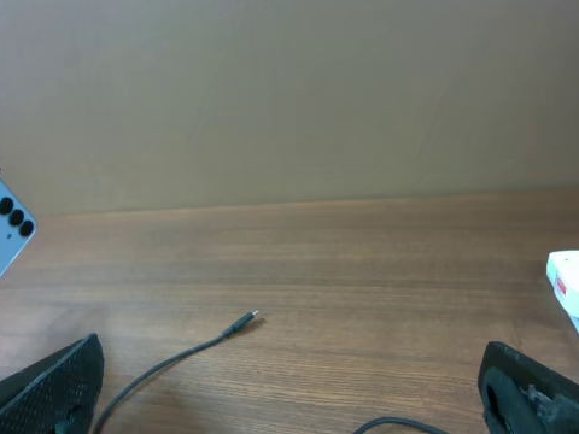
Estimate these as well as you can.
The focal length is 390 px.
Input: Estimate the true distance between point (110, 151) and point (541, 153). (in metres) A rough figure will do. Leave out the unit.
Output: 0.68
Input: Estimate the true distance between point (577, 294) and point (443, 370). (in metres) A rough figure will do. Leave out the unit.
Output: 0.12
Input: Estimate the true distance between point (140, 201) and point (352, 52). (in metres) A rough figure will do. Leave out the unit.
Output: 0.46
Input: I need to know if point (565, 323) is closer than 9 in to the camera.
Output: no
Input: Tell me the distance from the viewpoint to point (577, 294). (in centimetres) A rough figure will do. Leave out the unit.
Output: 29
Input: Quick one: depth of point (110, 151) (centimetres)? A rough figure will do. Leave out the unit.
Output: 69
